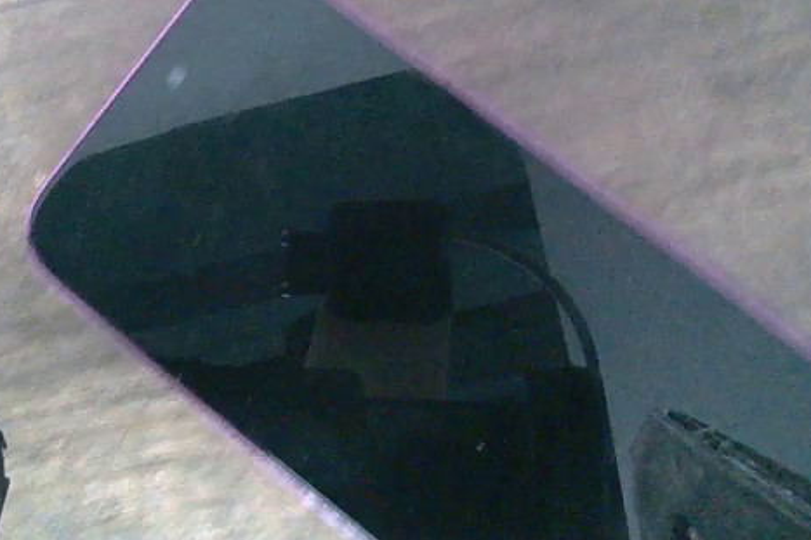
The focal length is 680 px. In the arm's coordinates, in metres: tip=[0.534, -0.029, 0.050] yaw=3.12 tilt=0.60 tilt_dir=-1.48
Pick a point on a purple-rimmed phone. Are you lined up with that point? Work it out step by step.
Purple-rimmed phone: pixel (415, 348)
Where the gripper would land if it went straight down: (326, 426)
Offset right in the image ≈ 0.016 m
Offset up in the image ≈ 0.013 m
Image right, in the arm's axes = (cos(yaw), sin(yaw)) = (cos(3.12), sin(3.12)) = (-1.000, 0.022)
Image up, in the arm's axes = (-sin(yaw), cos(yaw)) = (-0.022, -1.000)
Move = offset right × image right + offset up × image up = 0.016 × (-1.000, 0.022) + 0.013 × (-0.022, -1.000) = (-0.016, -0.013) m
Goal = tip + move = (0.534, -0.029) + (-0.016, -0.013) = (0.518, -0.042) m
Length of the move = √((-0.016)² + (-0.013)²) = 0.021 m
Lined up (within 0.02 m)? 0.021 ≥ 0.02, so no
